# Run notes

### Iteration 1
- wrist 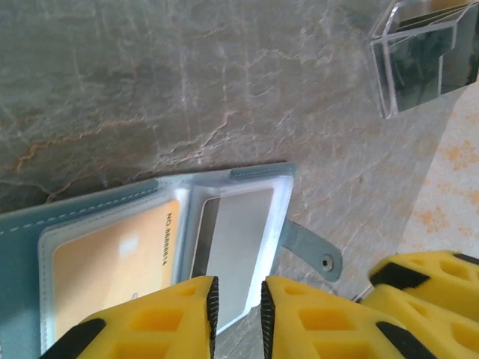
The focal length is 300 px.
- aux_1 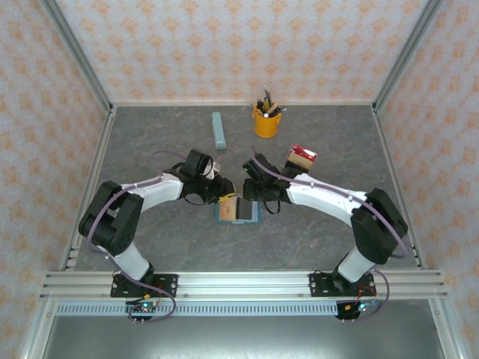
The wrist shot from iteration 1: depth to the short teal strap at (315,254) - 18.5 cm.
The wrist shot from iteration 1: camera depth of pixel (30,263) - 8.5 cm.

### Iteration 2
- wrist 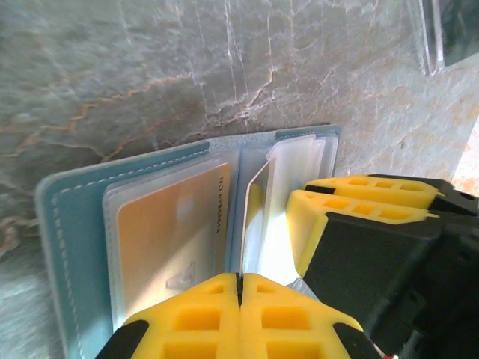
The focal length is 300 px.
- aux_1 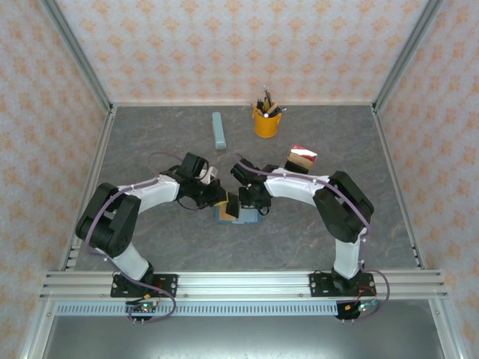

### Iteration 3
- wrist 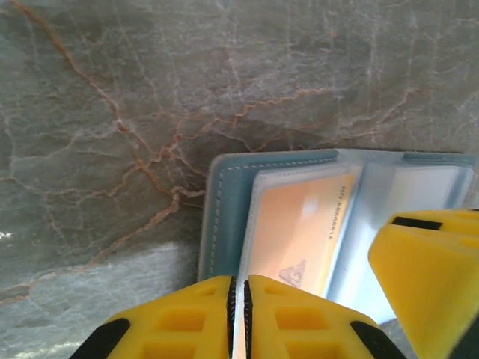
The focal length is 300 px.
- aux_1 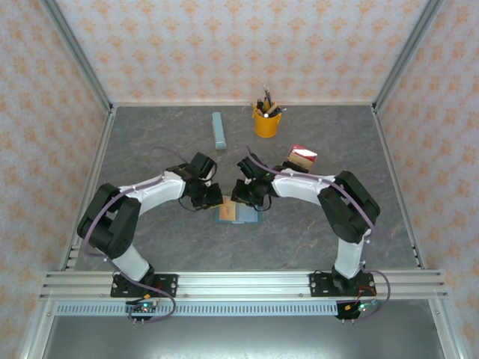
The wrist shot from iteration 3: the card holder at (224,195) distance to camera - 8.5 cm.
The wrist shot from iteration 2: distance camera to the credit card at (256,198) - 13.4 cm.
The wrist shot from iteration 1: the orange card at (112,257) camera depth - 10.4 cm.
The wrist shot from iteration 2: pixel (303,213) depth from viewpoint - 13.4 cm.
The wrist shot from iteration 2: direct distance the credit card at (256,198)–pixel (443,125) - 34.7 cm.
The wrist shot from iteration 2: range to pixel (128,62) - 8.4 cm.
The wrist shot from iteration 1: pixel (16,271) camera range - 8.3 cm.
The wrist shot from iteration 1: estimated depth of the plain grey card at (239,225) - 15.2 cm.
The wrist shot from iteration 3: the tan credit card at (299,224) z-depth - 10.9 cm.
